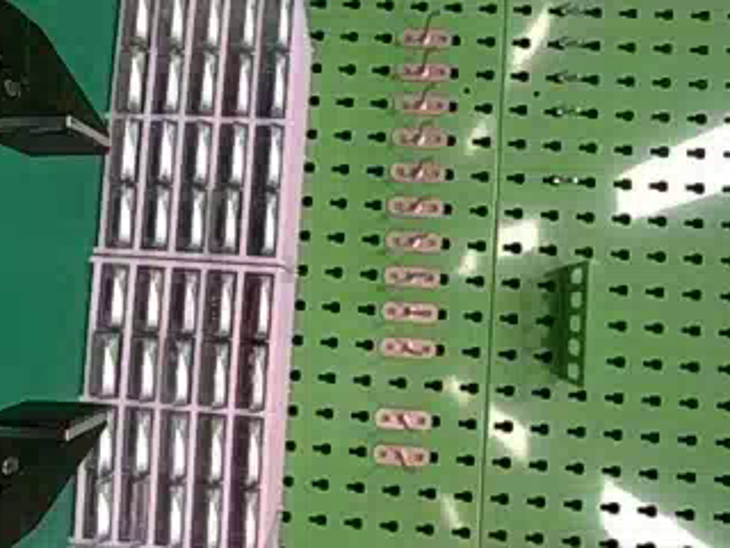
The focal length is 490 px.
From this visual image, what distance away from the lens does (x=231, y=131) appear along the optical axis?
1.841 feet

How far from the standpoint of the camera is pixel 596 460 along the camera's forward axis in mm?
695

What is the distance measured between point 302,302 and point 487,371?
276 mm

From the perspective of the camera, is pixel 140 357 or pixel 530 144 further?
pixel 530 144

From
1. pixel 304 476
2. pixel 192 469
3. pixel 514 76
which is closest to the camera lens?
pixel 192 469

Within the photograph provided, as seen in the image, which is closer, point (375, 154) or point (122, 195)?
point (122, 195)

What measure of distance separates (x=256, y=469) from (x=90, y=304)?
0.267 meters

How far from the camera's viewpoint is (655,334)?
0.709m

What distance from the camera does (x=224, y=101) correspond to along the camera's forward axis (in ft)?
1.849

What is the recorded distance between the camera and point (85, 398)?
1.739ft

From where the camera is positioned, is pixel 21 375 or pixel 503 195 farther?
pixel 503 195

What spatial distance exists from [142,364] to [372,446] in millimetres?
334

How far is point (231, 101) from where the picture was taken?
565 millimetres

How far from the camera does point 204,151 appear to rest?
21.80 inches

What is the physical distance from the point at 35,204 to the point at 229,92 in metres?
0.247

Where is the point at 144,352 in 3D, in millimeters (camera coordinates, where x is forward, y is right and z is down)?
(534, -248, 89)

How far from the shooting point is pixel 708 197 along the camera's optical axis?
72.4 cm

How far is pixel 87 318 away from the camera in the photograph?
1.766ft

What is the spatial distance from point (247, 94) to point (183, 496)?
46.1cm

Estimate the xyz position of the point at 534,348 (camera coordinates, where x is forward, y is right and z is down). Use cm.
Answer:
(70.4, 23.4, 10.3)

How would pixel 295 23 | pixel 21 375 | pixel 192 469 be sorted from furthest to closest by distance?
pixel 295 23 > pixel 192 469 > pixel 21 375

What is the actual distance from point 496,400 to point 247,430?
13.78 inches

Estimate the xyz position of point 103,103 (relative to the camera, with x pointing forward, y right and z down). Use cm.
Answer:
(55.1, -30.6, -19.9)
